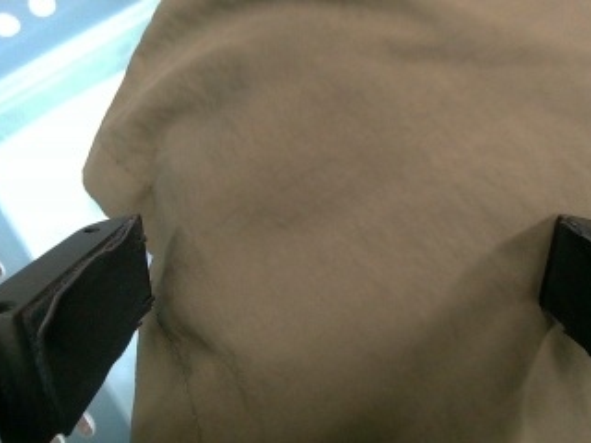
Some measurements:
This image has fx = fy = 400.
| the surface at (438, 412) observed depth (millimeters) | 83 |
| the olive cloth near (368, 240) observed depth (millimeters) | 84 |
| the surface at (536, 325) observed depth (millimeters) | 86 |
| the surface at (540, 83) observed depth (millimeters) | 90 |
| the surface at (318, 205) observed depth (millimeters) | 88 |
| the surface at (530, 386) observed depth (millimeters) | 86 |
